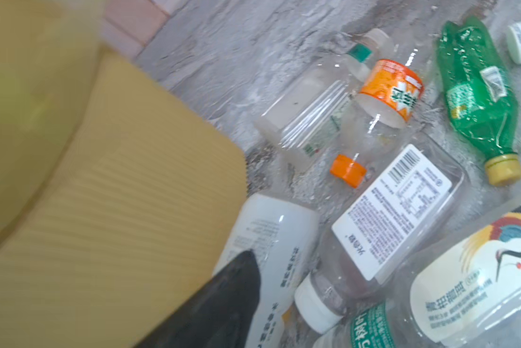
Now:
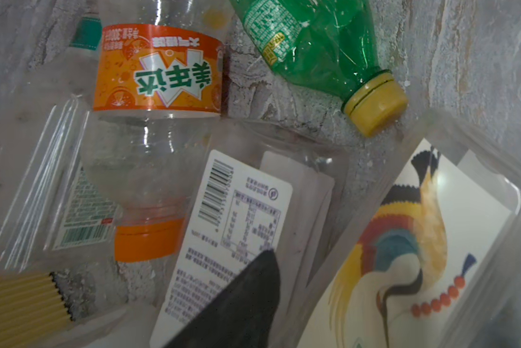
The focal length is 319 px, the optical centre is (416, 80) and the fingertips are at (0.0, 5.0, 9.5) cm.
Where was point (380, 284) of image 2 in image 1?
[500, 247]
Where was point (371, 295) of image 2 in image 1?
[493, 250]
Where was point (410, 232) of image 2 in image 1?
out of view
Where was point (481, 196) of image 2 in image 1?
out of view
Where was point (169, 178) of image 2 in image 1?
[375, 145]
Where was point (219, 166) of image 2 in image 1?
[411, 154]
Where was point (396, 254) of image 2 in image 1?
[514, 236]
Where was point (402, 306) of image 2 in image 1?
[511, 261]
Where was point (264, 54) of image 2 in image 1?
[451, 110]
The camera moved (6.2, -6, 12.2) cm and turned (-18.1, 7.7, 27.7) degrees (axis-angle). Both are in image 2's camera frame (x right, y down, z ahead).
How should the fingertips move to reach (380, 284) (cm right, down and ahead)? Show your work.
Same point in image 1: (500, 247)
Lens distortion: small
Without the rotation = (500, 247) rotated by (18.1, -7.7, -27.7) degrees = (489, 93)
Parallax in y = 93 - 284 = -191 px
Pixels from centre = 93 - 80 = 13 px
Depth = (focal length * move down - pixels from centre * move ahead) / parallax = (319 * (-6) - 13 * 12.2) / (-191) = (-1914 - 158.6) / (-191) = -2072.6 / (-191) = 10.9 cm
Right of the camera ≈ -1.2 cm
Down from the camera ≈ 6.5 cm
Offset = (right, down, depth) - fingertips = (-1.2, 6.5, 10.9) - (0.0, 5.0, 9.5) = (-1.2, 1.5, 1.4) cm
Between the fingers? maybe
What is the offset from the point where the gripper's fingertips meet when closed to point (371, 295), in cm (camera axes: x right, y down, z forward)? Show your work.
Same point in image 1: (493, 250)
Lens distortion: small
Without the rotation = (493, 250) rotated by (18.1, -7.7, -27.7) degrees = (485, 98)
Parallax in y = 98 - 295 = -197 px
Pixels from centre = 98 - 80 = 18 px
Depth = (focal length * move down - pixels from centre * move ahead) / parallax = (319 * (-6) - 18 * 12.2) / (-197) = (-1914 - 219.6) / (-197) = -2133.6 / (-197) = 10.8 cm
Right of the camera ≈ -1.5 cm
Down from the camera ≈ 6.8 cm
Offset = (right, down, depth) - fingertips = (-1.5, 6.8, 10.8) - (0.0, 5.0, 9.5) = (-1.5, 1.8, 1.3) cm
Between the fingers? no
